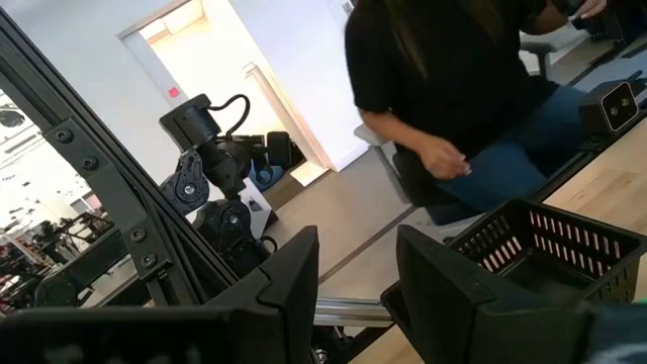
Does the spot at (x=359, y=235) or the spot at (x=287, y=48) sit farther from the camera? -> the spot at (x=287, y=48)
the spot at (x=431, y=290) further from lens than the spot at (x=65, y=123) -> no
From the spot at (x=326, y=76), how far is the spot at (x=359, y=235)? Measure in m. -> 1.44 meters
